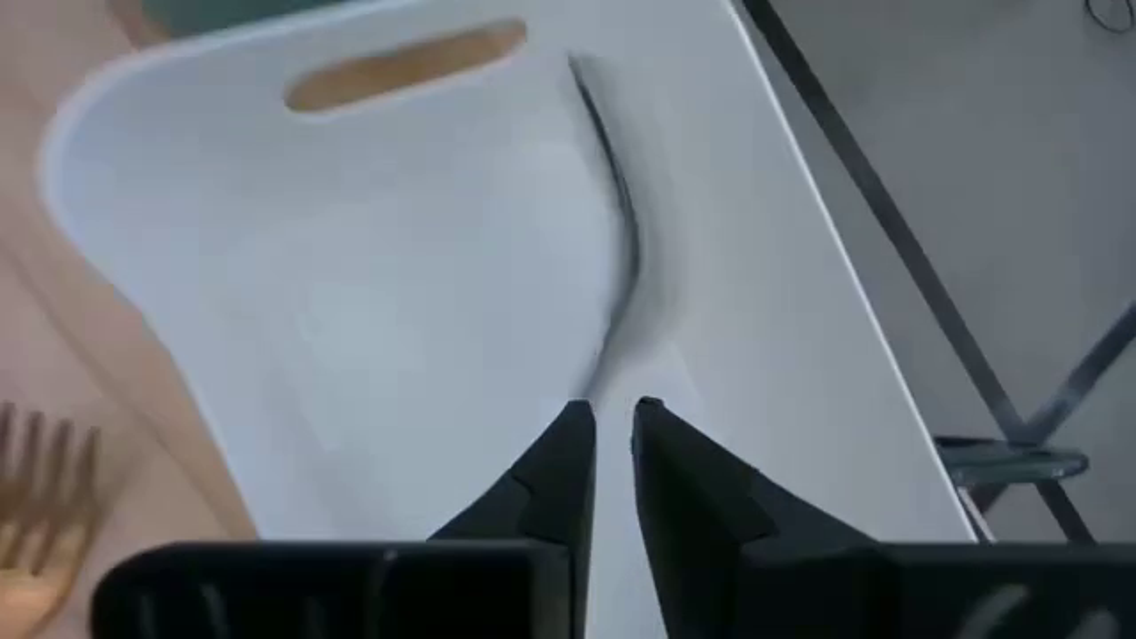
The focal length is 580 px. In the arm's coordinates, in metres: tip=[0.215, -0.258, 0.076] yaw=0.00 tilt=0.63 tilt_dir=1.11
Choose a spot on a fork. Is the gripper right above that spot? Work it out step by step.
Fork: at (48, 503)
Where the gripper would land: (522, 425)
Offset right in the image ≈ -0.123 m
Offset up in the image ≈ -0.021 m
Image right, in the arm's axes = (cos(yaw), sin(yaw)) = (cos(0.00), sin(0.00)) = (1.000, 0.000)
Image up, in the arm's axes = (-sin(yaw), cos(yaw)) = (0.000, 1.000)
Move = offset right × image right + offset up × image up = -0.123 × (1.000, 0.000) + (-0.021) × (0.000, 1.000) = (-0.123, -0.021) m
New position = tip + move = (0.215, -0.258) + (-0.123, -0.021) = (0.092, -0.279) m
Distance to move = √((-0.123)² + (-0.021)²) = 0.125 m
Lined up (within 0.02 m)? 0.125 ≥ 0.02, so no
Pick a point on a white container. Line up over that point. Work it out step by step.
White container: at (357, 251)
Where the gripper would land: (522, 425)
Offset right in the image ≈ -0.052 m
Offset up in the image ≈ 0.052 m
Image right, in the arm's axes = (cos(yaw), sin(yaw)) = (cos(0.00), sin(0.00)) = (1.000, 0.000)
Image up, in the arm's axes = (-sin(yaw), cos(yaw)) = (0.000, 1.000)
Move = offset right × image right + offset up × image up = -0.052 × (1.000, 0.000) + 0.052 × (0.000, 1.000) = (-0.052, 0.052) m
New position = tip + move = (0.215, -0.258) + (-0.052, 0.052) = (0.163, -0.206) m
Distance to move = √((-0.052)² + 0.052²) = 0.074 m
Lined up to begin with (within 0.02 m)? 0.074 ≥ 0.02, so no
